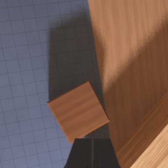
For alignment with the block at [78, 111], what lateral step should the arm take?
left by 1.3 cm
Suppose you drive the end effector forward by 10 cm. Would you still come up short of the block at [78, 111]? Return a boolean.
false
